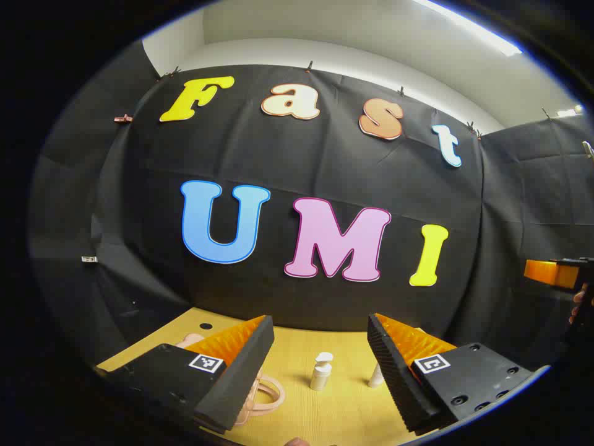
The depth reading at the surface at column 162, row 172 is 67.0 centimeters.
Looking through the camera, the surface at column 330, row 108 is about 64.5 centimeters away.
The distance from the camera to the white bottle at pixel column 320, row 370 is 34.5 centimeters.
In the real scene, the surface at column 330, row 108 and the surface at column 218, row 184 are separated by 52.7 centimeters, point to point.
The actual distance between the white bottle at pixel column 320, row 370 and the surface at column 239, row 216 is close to 58.2 centimeters.
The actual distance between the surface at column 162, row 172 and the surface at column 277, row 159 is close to 50.0 centimeters.
